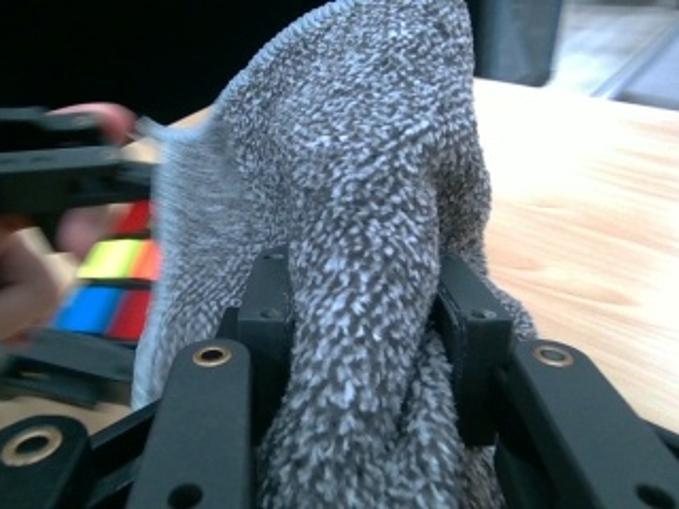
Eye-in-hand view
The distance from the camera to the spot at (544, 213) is 32 centimetres.
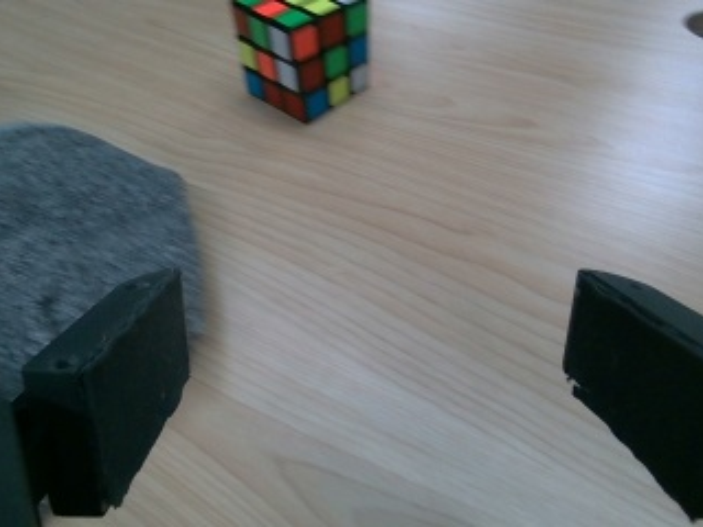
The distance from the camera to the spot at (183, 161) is 26 centimetres.
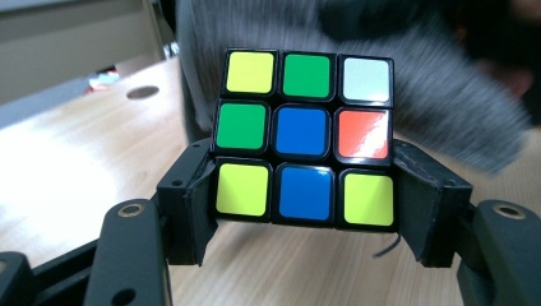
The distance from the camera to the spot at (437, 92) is 13 centimetres.
